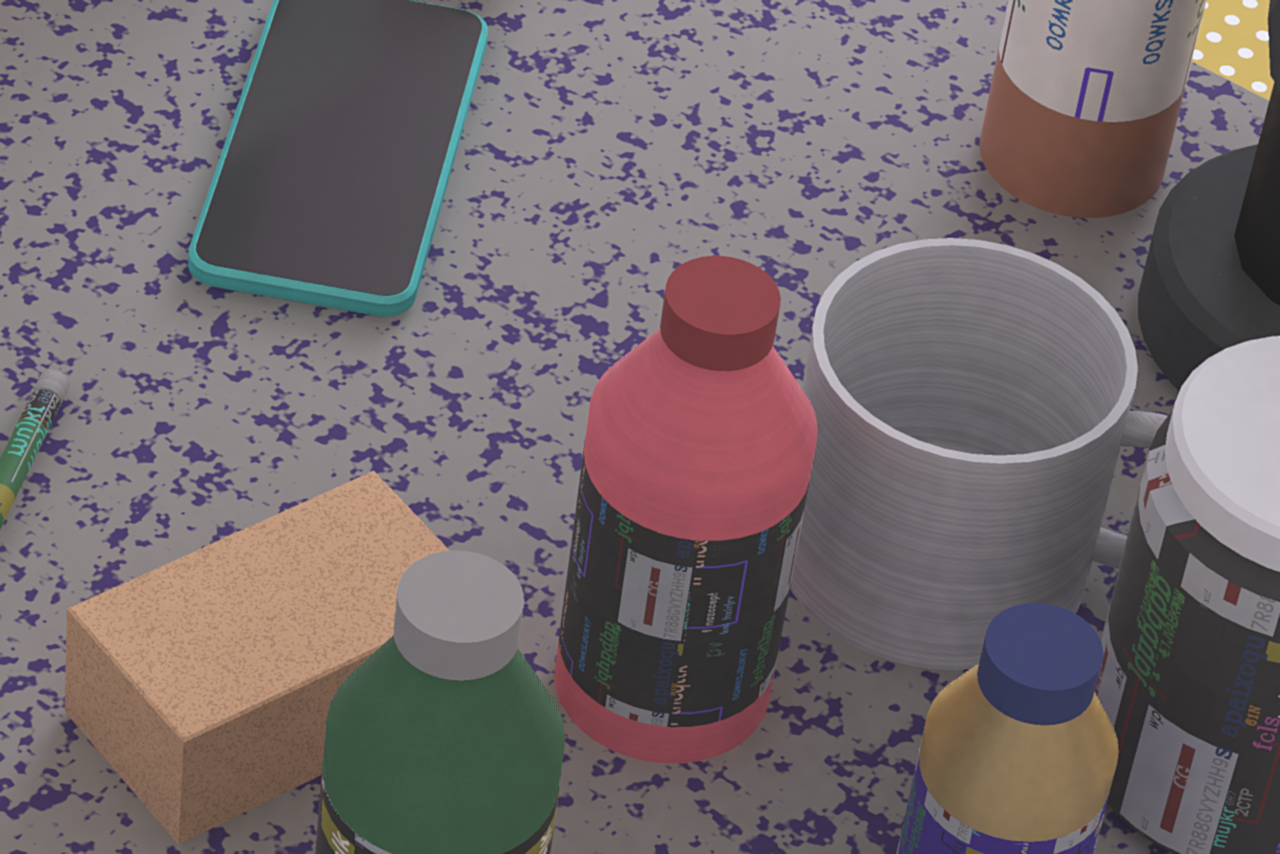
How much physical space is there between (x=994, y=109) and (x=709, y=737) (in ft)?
0.916

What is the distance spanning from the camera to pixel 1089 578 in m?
1.311

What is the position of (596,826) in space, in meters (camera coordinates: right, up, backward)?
(-0.012, -0.108, -1.223)

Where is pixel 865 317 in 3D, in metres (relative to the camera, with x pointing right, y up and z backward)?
(0.065, 0.031, -1.291)

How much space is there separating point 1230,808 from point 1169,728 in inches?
1.13

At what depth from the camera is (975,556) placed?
1.247 metres

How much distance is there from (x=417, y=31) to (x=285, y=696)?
323 mm

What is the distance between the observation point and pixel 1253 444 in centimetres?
116.8

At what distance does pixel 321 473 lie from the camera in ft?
4.295

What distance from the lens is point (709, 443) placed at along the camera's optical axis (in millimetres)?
1167

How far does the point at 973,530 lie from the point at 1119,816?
0.088 metres

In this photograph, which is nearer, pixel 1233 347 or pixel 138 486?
pixel 1233 347

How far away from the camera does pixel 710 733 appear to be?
123.7 cm

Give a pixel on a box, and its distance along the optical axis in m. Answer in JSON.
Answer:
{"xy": [239, 653], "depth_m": 1.198}

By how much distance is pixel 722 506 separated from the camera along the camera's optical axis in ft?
3.848

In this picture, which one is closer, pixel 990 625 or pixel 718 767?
pixel 990 625

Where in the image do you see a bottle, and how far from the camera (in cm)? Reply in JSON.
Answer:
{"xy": [1016, 745], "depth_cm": 113.2}

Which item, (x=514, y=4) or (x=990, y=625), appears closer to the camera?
(x=990, y=625)

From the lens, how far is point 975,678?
3.749 feet
